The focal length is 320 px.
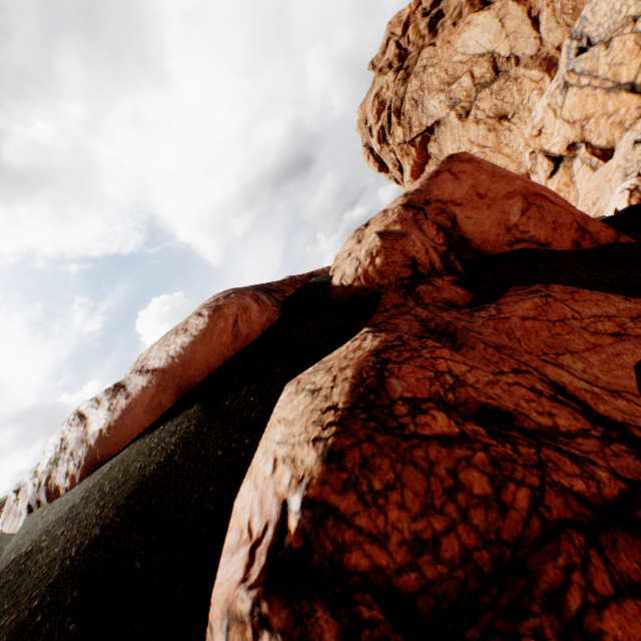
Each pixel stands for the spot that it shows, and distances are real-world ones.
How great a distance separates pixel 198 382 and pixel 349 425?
4.30m

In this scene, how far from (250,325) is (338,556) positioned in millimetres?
5117

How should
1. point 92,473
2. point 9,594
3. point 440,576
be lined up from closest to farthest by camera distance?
1. point 440,576
2. point 9,594
3. point 92,473

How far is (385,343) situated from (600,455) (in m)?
2.41

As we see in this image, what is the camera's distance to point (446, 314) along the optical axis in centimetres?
543

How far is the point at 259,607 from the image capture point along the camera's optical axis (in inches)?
88.8

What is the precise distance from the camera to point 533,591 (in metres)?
2.11

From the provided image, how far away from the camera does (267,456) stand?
343 cm

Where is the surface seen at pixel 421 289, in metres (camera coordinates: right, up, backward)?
(1.97, 0.60, -6.26)

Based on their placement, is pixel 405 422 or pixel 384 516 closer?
pixel 384 516

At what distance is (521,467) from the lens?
2.58m

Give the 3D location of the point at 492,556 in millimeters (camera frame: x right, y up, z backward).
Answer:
(1257, -1726, -2346)

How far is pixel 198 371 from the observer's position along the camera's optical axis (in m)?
6.30

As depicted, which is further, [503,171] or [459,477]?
[503,171]

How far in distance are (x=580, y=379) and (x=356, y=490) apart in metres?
3.64

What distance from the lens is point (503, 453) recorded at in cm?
267

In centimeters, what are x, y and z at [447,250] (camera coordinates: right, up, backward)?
(267, 147, -675)

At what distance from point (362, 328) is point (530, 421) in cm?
297

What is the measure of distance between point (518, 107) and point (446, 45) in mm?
10339

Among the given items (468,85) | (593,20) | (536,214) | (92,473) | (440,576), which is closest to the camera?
(440,576)

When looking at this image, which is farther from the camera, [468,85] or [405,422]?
[468,85]

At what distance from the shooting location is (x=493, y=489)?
2.46 meters

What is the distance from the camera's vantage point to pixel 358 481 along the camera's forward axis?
2586mm
